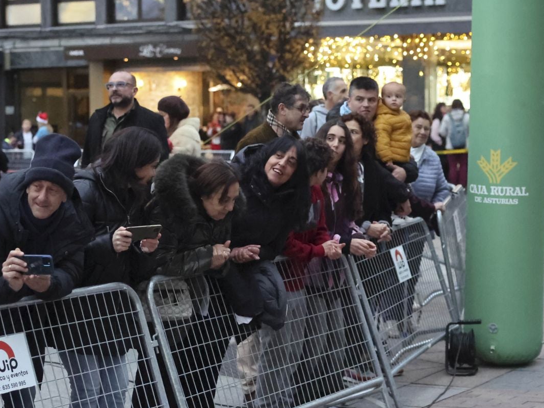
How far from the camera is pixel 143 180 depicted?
18.1 feet

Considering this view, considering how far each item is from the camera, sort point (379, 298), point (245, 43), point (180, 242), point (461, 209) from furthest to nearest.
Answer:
point (245, 43), point (461, 209), point (379, 298), point (180, 242)

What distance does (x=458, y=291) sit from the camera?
358 inches

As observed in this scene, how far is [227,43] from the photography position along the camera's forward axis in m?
26.6

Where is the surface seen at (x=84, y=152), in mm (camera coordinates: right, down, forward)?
(-1442, -394, 9036)

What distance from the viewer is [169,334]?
5.59 meters

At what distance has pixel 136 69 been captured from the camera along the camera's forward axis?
107 ft

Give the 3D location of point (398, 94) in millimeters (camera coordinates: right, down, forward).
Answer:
(946, -819, 8877)

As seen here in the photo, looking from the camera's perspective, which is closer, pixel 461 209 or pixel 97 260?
pixel 97 260

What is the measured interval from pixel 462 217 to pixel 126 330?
16.9 feet

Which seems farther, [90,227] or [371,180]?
[371,180]

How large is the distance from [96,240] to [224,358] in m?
1.00

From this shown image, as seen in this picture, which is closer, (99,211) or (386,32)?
(99,211)

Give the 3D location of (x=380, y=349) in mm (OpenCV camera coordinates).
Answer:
(646, 871, 7072)

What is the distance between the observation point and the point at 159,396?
5396 mm

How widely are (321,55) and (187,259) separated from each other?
23.1 m

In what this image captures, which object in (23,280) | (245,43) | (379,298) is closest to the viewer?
(23,280)

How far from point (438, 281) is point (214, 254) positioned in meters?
3.40

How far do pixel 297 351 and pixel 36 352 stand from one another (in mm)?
1868

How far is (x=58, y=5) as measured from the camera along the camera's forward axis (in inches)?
1348

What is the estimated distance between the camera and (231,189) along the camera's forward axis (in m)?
5.66

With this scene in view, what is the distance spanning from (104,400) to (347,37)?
2329cm

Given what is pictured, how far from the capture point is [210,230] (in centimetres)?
575
